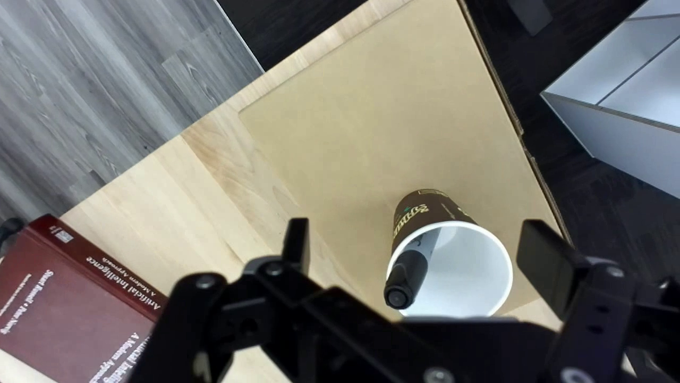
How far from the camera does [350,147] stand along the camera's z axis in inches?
14.07

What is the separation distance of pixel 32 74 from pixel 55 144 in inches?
9.39

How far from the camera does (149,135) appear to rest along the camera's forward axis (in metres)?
1.352

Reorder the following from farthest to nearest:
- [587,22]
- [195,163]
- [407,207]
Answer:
1. [587,22]
2. [195,163]
3. [407,207]

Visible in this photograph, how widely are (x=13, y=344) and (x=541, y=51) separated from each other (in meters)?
1.396

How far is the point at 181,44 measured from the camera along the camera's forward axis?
1.234 m

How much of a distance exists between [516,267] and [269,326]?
34.3cm

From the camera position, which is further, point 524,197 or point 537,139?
point 537,139

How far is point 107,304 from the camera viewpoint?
48.5cm

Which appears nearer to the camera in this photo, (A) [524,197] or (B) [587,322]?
(B) [587,322]

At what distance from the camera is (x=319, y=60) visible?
33.0 centimetres

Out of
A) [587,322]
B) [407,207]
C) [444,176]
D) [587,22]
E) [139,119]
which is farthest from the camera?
[139,119]

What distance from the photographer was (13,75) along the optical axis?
51.06 inches

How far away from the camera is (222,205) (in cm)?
47.6

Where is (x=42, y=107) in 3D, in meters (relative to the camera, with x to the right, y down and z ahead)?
(-1.024, -0.289, 1.332)

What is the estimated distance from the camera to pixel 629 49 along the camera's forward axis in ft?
3.416

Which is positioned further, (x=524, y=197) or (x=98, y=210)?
(x=98, y=210)

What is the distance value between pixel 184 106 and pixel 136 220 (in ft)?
3.027

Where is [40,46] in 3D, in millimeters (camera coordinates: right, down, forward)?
(-973, -470, 1259)

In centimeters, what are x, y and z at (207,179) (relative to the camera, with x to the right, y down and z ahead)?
(-16.1, -1.5, 46.6)

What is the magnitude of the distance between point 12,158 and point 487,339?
1796 mm

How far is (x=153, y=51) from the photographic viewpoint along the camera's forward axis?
1248 millimetres

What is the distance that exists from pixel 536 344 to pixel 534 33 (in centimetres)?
129.0
